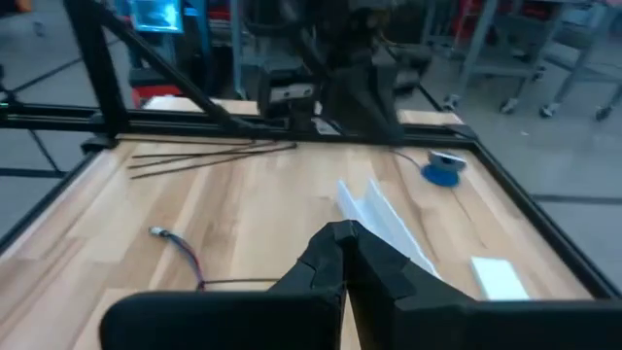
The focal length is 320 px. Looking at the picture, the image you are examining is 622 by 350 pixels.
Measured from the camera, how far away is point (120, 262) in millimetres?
378

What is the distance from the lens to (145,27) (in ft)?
6.943

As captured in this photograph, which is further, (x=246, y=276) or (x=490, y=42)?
(x=490, y=42)

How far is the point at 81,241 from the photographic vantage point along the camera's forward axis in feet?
1.304

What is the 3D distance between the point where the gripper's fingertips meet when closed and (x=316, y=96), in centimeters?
20.1

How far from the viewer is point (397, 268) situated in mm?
70

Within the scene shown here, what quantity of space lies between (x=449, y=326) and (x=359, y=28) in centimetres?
27.9

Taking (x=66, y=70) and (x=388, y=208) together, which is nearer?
(x=388, y=208)

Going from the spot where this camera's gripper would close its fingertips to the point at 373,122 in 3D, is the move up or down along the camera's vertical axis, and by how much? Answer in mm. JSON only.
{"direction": "up", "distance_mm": 65}

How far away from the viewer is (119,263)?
14.80 inches

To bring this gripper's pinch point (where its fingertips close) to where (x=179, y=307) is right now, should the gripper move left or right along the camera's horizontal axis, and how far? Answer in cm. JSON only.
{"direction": "left", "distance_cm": 2.5}

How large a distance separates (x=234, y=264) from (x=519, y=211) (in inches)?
18.17

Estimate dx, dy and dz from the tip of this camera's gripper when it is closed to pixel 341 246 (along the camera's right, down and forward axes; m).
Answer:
(-0.003, 0.000, -0.026)

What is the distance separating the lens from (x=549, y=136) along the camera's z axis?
8.408 feet

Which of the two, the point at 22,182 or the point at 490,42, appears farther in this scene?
the point at 490,42

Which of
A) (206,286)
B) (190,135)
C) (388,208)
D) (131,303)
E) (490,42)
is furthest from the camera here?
(490,42)

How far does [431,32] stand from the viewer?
11.708 feet

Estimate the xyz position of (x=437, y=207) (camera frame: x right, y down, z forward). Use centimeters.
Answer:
(20.5, 5.0, 51.0)

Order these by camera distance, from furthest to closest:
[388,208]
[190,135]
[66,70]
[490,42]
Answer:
[490,42], [66,70], [190,135], [388,208]

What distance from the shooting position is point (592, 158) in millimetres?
2317

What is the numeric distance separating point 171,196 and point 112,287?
160 millimetres

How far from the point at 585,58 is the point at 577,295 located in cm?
315.7

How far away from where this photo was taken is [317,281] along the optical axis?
0.063 metres

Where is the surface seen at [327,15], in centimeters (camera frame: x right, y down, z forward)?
(1.4, -15.0, 29.1)

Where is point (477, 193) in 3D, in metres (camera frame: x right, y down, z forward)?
(0.290, 0.030, 0.548)

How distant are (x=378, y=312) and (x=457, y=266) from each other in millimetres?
401

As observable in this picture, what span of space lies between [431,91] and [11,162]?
125.20 inches
